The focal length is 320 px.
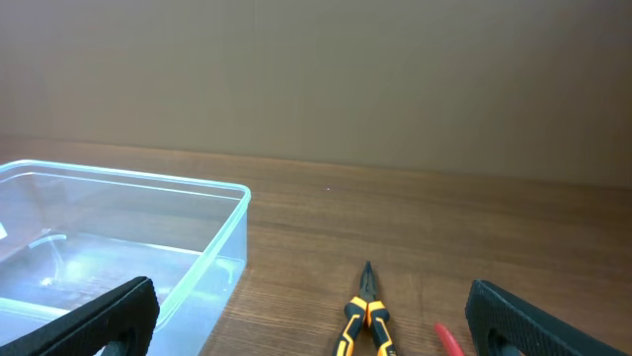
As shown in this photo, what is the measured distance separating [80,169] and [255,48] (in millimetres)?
340

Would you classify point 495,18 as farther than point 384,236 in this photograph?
Yes

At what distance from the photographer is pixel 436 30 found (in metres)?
0.51

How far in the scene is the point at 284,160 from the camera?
2.133ft

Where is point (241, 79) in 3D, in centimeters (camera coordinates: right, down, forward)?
(-13.4, -18.2, 59.8)

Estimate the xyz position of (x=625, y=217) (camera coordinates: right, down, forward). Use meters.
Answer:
(0.484, 0.062, 0.492)

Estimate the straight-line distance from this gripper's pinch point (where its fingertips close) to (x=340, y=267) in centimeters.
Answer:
29.7

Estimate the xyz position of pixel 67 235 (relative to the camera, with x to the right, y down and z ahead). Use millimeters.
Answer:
(-321, 77, 415)

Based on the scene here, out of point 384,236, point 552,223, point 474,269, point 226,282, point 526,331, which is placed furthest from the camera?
point 552,223

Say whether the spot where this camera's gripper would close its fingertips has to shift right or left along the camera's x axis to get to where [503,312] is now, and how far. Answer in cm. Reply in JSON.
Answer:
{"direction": "right", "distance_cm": 4.7}

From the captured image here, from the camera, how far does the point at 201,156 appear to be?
656 mm

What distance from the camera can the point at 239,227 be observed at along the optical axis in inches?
12.08

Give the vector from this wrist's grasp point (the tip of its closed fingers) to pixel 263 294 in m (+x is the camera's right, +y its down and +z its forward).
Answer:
(-0.053, 0.090, 0.246)

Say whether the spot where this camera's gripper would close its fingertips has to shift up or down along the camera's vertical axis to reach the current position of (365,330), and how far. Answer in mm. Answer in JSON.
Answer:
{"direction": "down", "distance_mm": 111}

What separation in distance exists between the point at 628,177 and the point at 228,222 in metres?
0.70

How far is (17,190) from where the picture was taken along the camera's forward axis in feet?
1.25

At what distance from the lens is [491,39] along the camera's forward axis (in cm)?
50.1

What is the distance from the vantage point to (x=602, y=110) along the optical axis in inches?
20.61

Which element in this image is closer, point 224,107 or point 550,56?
point 550,56

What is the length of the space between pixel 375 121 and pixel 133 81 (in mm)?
484

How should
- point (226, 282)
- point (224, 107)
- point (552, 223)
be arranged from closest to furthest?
1. point (226, 282)
2. point (552, 223)
3. point (224, 107)

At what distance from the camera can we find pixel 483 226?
46.0 cm

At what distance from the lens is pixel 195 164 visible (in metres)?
0.62

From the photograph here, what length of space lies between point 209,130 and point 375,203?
37.2cm

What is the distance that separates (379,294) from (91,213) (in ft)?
1.17

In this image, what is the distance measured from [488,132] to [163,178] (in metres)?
0.53

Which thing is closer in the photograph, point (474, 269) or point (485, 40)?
point (474, 269)
